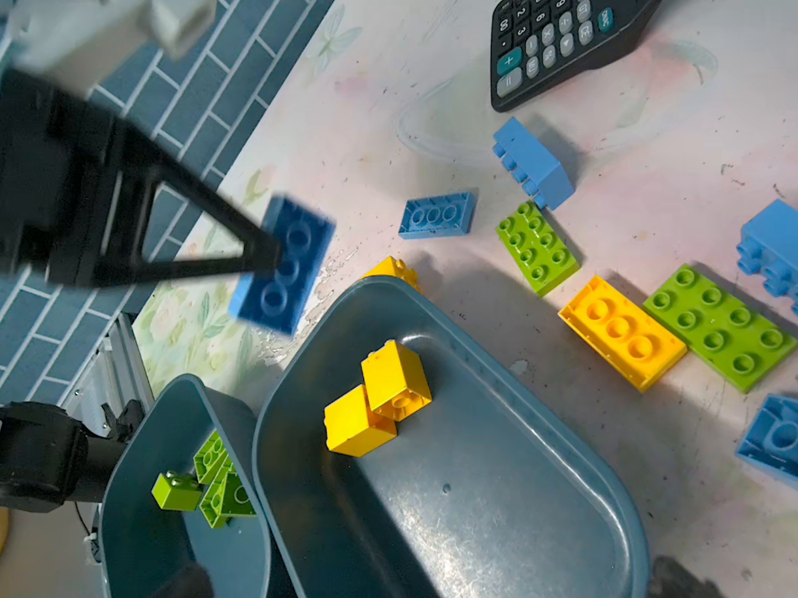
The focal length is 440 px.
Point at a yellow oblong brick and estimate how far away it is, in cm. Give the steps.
Pixel: (612, 323)
Edge pixels: (578, 293), (666, 370)
Size in the image = √((666 - 578)² + (370 - 293)²) = 117 px
Physical size ≈ 6.5 cm
Distance = focal length × physical size / size in the image = 440 × 6.5 / 117 = 24.4 cm
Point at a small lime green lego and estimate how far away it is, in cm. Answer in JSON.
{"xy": [538, 250], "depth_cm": 29.8}
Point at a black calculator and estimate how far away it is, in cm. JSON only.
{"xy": [573, 18], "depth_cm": 33.1}
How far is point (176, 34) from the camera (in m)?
0.176
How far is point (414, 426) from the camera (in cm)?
31.5
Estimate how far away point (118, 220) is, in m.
0.157
